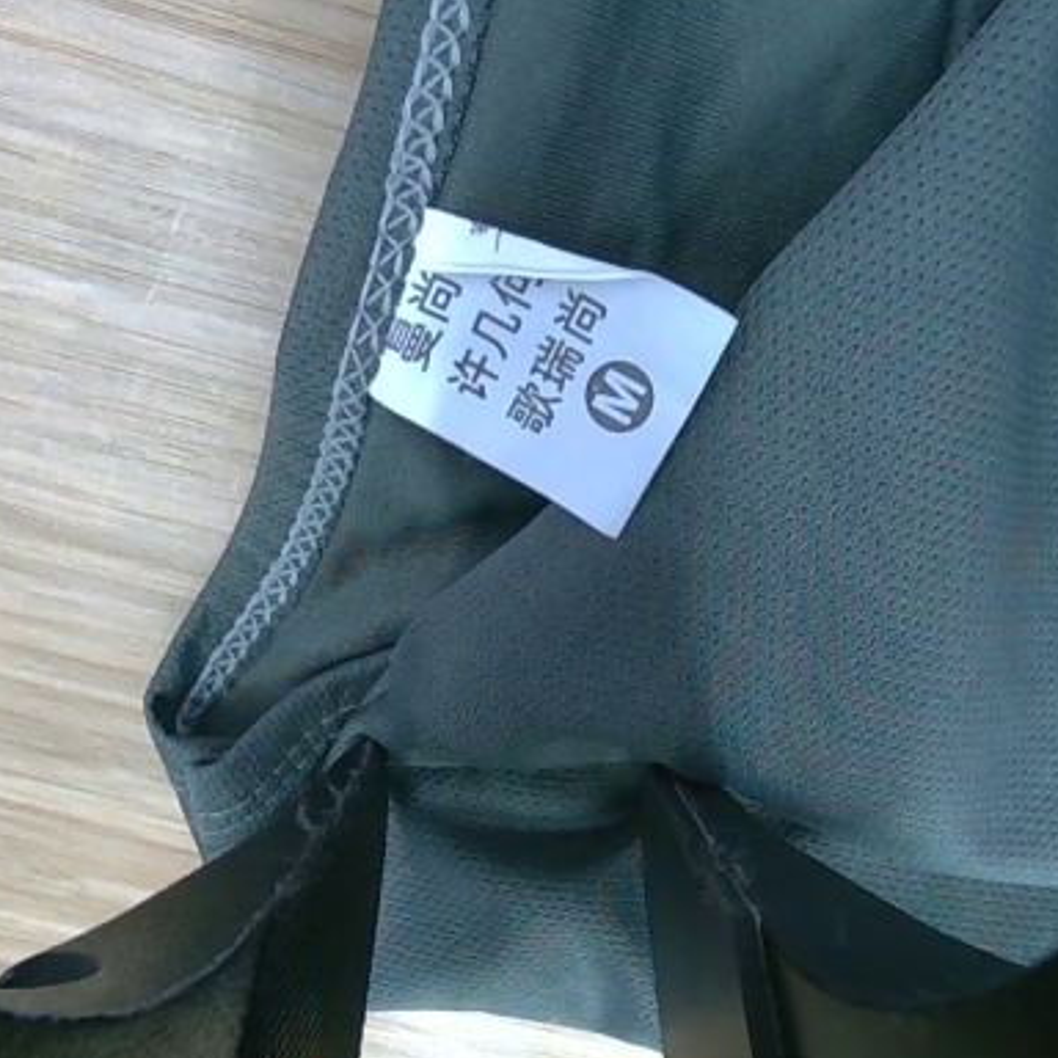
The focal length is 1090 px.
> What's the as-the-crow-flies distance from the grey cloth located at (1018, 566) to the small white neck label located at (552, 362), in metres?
About 0.061 metres, straight-line.
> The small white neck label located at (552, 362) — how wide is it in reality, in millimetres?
About 35 millimetres, judging by the image.
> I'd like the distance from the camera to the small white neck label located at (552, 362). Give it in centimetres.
Looks like 12.1 centimetres.
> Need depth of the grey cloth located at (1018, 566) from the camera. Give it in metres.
Maybe 0.129 metres.
